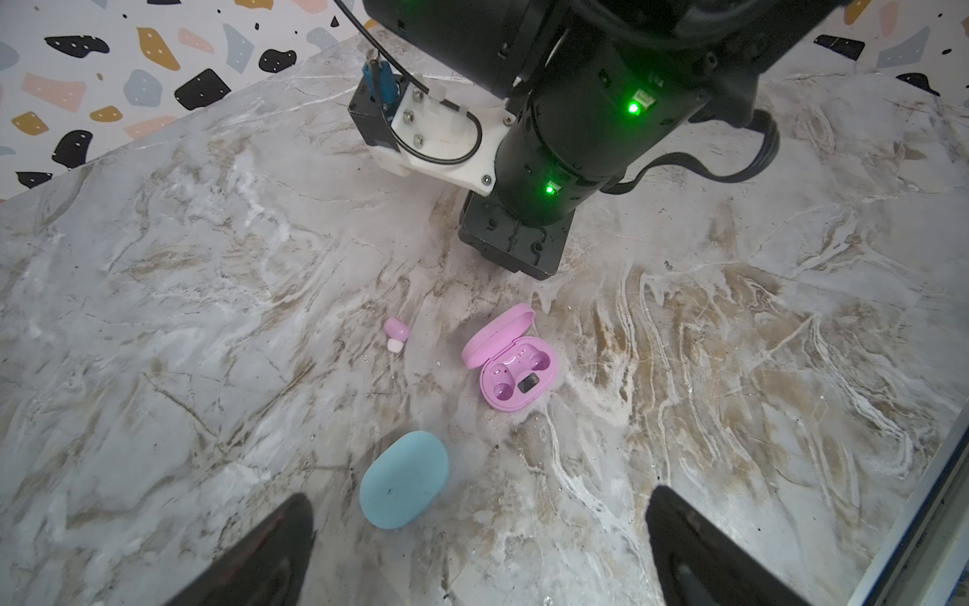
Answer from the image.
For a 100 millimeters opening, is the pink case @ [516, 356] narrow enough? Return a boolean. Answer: True
